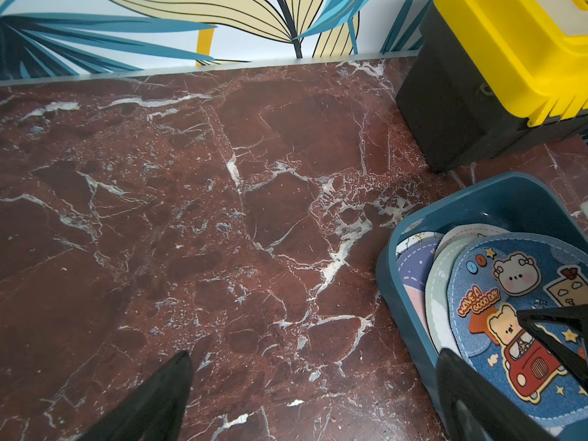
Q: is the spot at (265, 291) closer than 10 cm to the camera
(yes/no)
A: no
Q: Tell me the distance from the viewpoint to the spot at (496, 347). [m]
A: 0.241 m or so.
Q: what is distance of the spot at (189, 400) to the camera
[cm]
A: I'd say 23.0 cm.
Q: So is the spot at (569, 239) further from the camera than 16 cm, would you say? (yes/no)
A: yes
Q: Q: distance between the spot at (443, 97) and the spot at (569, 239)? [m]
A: They're about 0.221 m apart.
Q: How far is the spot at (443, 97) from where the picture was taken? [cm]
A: Close to 29.2 cm.
